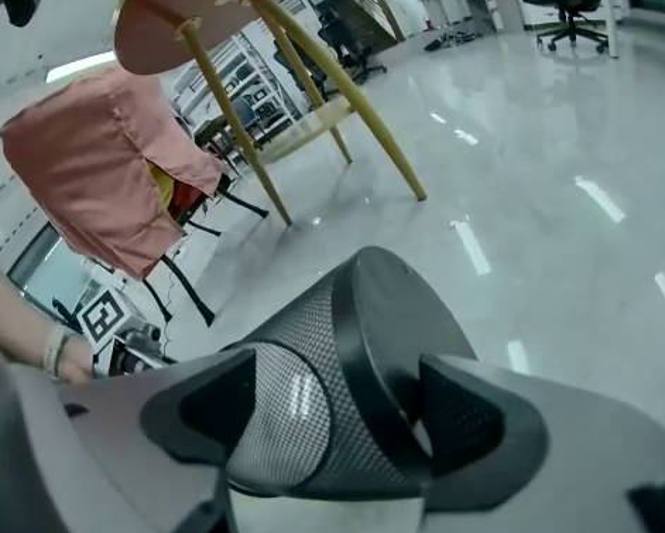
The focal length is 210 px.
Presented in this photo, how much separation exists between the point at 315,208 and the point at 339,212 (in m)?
0.146

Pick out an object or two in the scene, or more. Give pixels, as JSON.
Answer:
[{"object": "wastebasket", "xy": [309, 416]}]

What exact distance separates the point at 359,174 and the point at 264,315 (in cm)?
60.6

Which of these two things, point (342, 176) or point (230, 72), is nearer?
point (342, 176)

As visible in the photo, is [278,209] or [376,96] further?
[376,96]

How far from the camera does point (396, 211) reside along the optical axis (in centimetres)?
54.8

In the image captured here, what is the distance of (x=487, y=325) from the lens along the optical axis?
0.932 ft

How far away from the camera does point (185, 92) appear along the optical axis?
2664mm

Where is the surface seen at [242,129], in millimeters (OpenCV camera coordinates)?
(-272, -404, 541)

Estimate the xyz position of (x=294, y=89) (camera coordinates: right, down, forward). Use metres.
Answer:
(-0.657, -2.920, 2.884)

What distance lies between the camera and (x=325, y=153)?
1.150 m

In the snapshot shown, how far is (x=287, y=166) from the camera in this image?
1419 mm

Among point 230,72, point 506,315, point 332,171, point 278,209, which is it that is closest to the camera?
point 506,315

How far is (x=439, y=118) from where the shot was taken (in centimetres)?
73.4

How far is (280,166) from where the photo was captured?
5.039 ft

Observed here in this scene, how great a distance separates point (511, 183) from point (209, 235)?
1683 mm

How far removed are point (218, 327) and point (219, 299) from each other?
143 mm

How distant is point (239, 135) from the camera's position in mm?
546
